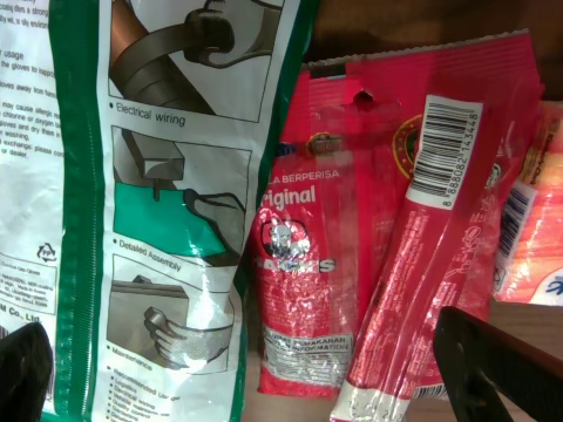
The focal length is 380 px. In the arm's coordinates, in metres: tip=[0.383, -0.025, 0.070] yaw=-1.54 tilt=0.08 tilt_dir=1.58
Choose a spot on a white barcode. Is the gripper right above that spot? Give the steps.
White barcode: pixel (447, 148)
Spot straight below the gripper: (242, 265)
Error right in the image ≈ 0.062 m
Error up in the image ≈ 0.040 m
Image right, in the arm's axes = (cos(yaw), sin(yaw)) = (cos(-1.54), sin(-1.54)) = (0.031, -1.000)
Image up, in the arm's axes = (-sin(yaw), cos(yaw)) = (1.000, 0.031)
Move = error right × image right + error up × image up = 0.062 × (0.031, -1.000) + 0.040 × (1.000, 0.031) = (0.042, -0.061) m
Goal = tip + move = (0.383, -0.025) + (0.042, -0.061) = (0.425, -0.086) m
Distance to move = √(0.042² + (-0.061)²) = 0.074 m
Lined up (within 0.02 m)? 0.074 ≥ 0.02, so no
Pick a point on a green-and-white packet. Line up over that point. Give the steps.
Green-and-white packet: pixel (154, 176)
Spot straight below the gripper: (242, 265)
Error right in the image ≈ -0.028 m
Error up in the image ≈ 0.031 m
Image right, in the arm's axes = (cos(yaw), sin(yaw)) = (cos(-1.54), sin(-1.54)) = (0.031, -1.000)
Image up, in the arm's axes = (-sin(yaw), cos(yaw)) = (1.000, 0.031)
Move = error right × image right + error up × image up = -0.028 × (0.031, -1.000) + 0.031 × (1.000, 0.031) = (0.030, 0.029) m
Goal = tip + move = (0.383, -0.025) + (0.030, 0.029) = (0.413, 0.004) m
Distance to move = √(0.030² + 0.029²) = 0.042 m
Already lined up (within 0.02 m)? 0.042 ≥ 0.02, so no
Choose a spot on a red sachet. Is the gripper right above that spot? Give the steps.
Red sachet: pixel (300, 270)
Spot straight below the gripper: (242, 265)
Error right in the image ≈ 0.022 m
Error up in the image ≈ -0.011 m
Image right, in the arm's axes = (cos(yaw), sin(yaw)) = (cos(-1.54), sin(-1.54)) = (0.031, -1.000)
Image up, in the arm's axes = (-sin(yaw), cos(yaw)) = (1.000, 0.031)
Move = error right × image right + error up × image up = 0.022 × (0.031, -1.000) + (-0.011) × (1.000, 0.031) = (-0.010, -0.022) m
Goal = tip + move = (0.383, -0.025) + (-0.010, -0.022) = (0.373, -0.047) m
Distance to move = √((-0.010)² + (-0.022)²) = 0.024 m
Lined up (within 0.02 m)? 0.024 ≥ 0.02, so no
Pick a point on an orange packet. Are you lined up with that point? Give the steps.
Orange packet: pixel (558, 211)
Spot straight below the gripper: (242, 265)
Error right in the image ≈ 0.108 m
Error up in the image ≈ 0.018 m
Image right, in the arm's axes = (cos(yaw), sin(yaw)) = (cos(-1.54), sin(-1.54)) = (0.031, -1.000)
Image up, in the arm's axes = (-sin(yaw), cos(yaw)) = (1.000, 0.031)
Move = error right × image right + error up × image up = 0.108 × (0.031, -1.000) + 0.018 × (1.000, 0.031) = (0.021, -0.107) m
Goal = tip + move = (0.383, -0.025) + (0.021, -0.107) = (0.404, -0.132) m
Distance to move = √(0.021² + (-0.107)²) = 0.109 m
Lined up (within 0.02 m)? 0.109 ≥ 0.02, so no
